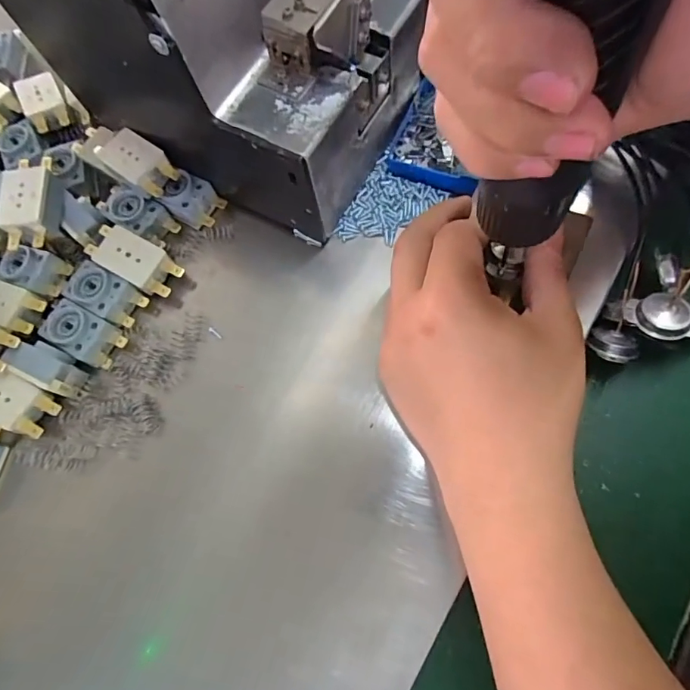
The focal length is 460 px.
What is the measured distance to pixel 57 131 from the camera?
33.3 centimetres

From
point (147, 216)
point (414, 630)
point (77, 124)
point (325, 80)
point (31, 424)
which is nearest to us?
point (325, 80)

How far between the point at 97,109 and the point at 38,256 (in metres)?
0.11

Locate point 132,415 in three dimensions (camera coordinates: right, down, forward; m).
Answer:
(-0.122, 0.040, 0.266)

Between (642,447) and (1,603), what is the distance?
1.287 ft

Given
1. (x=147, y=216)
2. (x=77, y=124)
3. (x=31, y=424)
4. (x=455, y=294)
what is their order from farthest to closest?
(x=77, y=124), (x=147, y=216), (x=31, y=424), (x=455, y=294)

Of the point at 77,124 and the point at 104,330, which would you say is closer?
the point at 104,330

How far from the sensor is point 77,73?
0.29 meters

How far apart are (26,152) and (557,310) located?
356mm

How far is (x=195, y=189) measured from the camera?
11.62 inches

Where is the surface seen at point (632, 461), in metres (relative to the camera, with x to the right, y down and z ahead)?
(0.158, 0.064, 0.254)

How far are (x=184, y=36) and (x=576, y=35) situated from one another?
16.8 centimetres

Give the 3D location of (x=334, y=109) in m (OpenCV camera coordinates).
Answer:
(-0.005, -0.114, 0.224)

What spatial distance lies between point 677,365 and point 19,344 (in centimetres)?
37.7

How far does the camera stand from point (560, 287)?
209mm

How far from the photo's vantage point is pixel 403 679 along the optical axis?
1.249 feet

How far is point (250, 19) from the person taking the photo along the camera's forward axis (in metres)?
0.22

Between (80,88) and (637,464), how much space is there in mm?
404

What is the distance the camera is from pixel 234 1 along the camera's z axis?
0.21 meters

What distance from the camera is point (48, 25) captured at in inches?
10.78

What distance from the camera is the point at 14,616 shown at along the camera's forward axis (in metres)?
0.29

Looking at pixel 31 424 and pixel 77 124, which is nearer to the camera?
pixel 31 424

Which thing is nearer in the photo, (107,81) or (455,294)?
(455,294)
